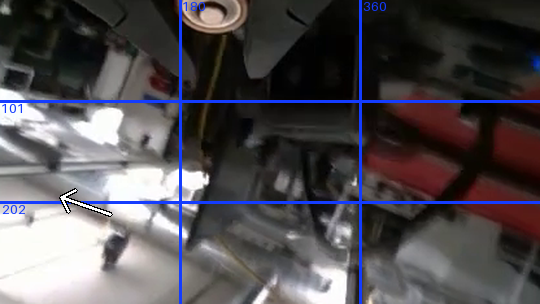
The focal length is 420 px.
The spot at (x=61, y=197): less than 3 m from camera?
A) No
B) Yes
A
